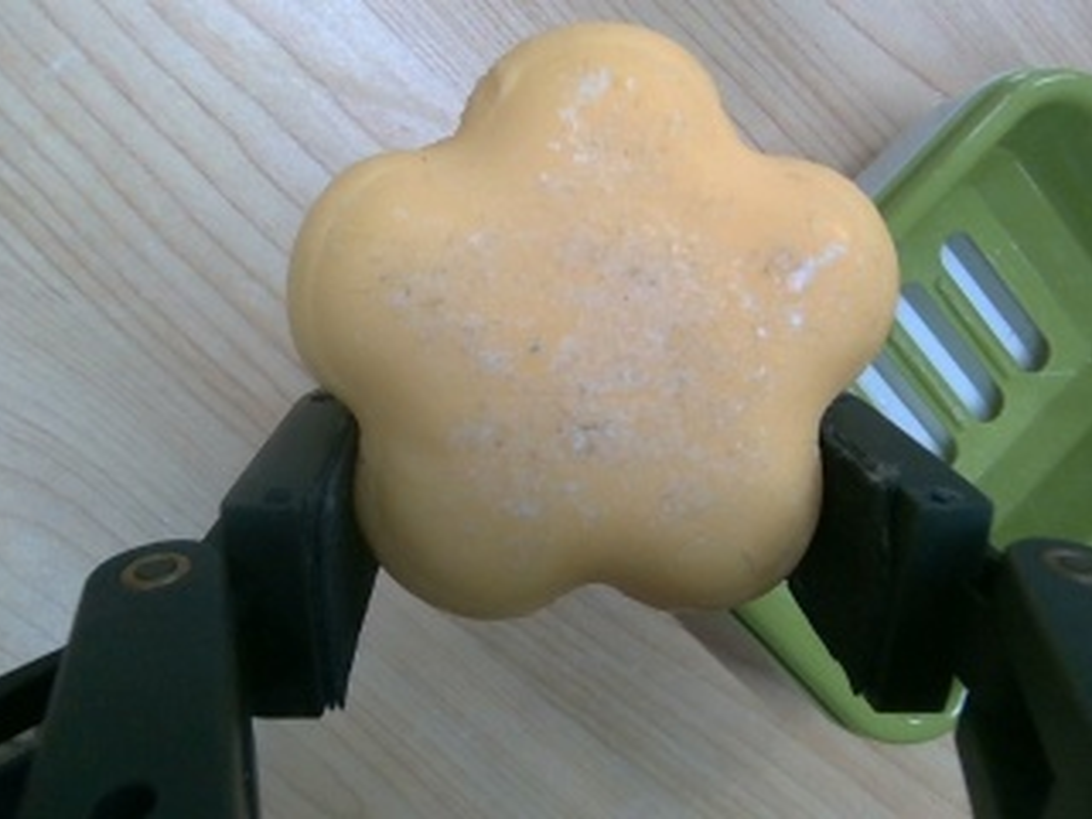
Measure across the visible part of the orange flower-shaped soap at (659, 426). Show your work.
True size ≈ 5.5 cm
Opposite edges: (451, 140), (774, 585)
Apparent size = √((774 - 451)² + (585 - 140)²) = 550 px
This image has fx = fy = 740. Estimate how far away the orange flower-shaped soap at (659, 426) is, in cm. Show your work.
Distance = focal length · true size / apparent size = 740 · 5.5 / 550 = 7.4 cm
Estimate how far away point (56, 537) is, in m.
0.152
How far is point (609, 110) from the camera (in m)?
0.068
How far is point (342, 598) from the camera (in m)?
0.074
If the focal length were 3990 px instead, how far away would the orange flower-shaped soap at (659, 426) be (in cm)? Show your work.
Distance = focal length · true size / apparent size = 3990 · 5.5 / 550 = 39.9 cm
